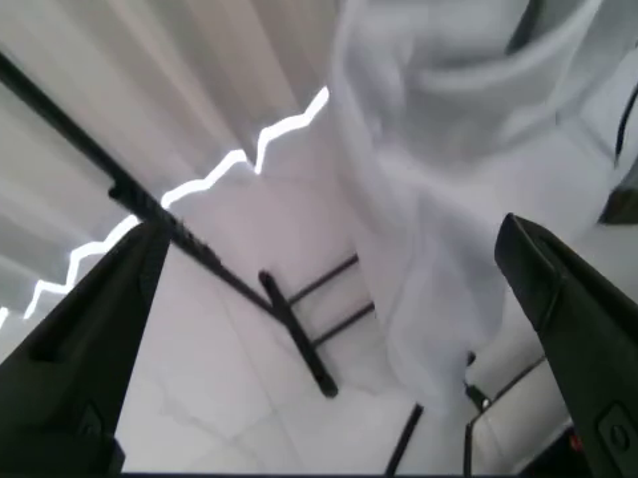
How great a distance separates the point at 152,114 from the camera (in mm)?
1279

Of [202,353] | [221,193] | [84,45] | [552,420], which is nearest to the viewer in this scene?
[552,420]

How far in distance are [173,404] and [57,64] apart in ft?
3.130

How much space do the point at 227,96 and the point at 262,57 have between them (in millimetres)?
160

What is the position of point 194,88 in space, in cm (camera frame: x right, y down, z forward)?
(-37.3, -45.3, 127.9)

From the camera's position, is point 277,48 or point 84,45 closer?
point 84,45

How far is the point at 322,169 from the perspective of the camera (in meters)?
1.446

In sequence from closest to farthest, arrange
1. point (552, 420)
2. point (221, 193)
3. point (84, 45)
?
point (552, 420)
point (84, 45)
point (221, 193)

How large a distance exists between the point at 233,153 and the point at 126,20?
22.47 inches

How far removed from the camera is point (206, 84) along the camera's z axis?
1.282 m

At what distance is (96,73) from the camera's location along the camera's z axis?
3.618 feet

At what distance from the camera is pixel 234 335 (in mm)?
1260

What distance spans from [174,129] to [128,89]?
20.4cm

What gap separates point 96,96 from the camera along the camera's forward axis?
1.149 m

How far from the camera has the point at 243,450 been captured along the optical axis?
3.622ft

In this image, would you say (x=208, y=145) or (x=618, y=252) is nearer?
(x=618, y=252)

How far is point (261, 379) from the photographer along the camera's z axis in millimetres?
1181

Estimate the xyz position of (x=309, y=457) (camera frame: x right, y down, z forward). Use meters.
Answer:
(-0.025, 0.536, 1.055)

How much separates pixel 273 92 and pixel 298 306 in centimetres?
71.9

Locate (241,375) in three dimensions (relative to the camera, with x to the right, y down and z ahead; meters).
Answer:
(-0.218, 0.381, 1.200)

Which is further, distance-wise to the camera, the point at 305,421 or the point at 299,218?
the point at 299,218

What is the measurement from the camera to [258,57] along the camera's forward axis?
131.4cm

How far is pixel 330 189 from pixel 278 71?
1.364 ft
